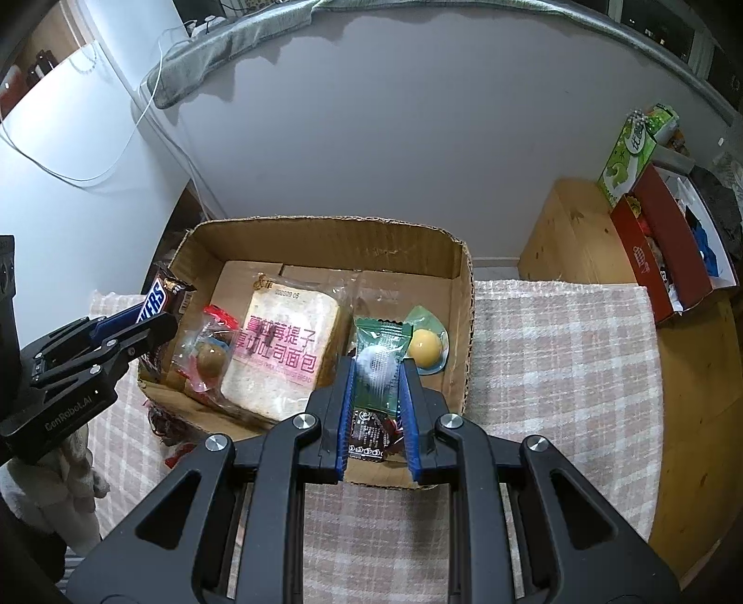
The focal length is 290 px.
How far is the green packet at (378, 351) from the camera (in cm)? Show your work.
Real size: about 4.0 cm
Endpoints: (367, 408), (385, 320)
Apparent size = sqrt((385 - 367)^2 + (408 - 320)^2) = 90 px
Distance from the camera = focal length * real size / apparent size = 290 * 4.0 / 90 = 12.9 cm
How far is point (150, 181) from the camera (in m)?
0.485
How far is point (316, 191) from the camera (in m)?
0.708
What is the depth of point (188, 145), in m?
0.530
